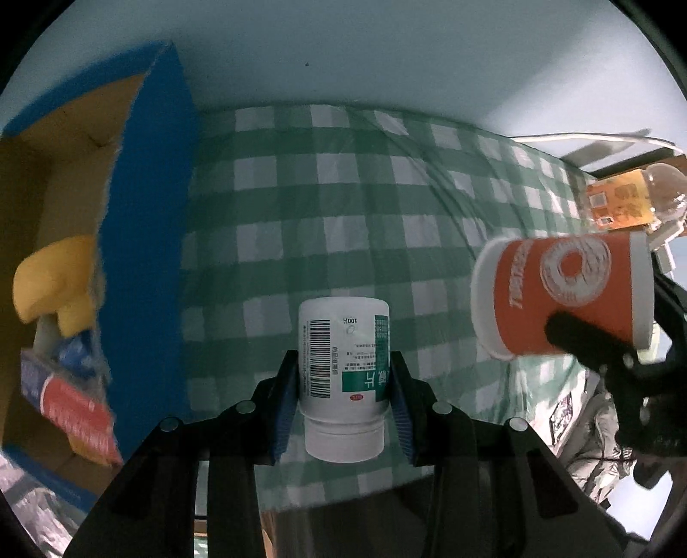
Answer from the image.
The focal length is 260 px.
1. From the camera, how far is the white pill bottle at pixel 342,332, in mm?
95 mm.
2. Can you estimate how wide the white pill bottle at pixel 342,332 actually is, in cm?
3.5 cm.
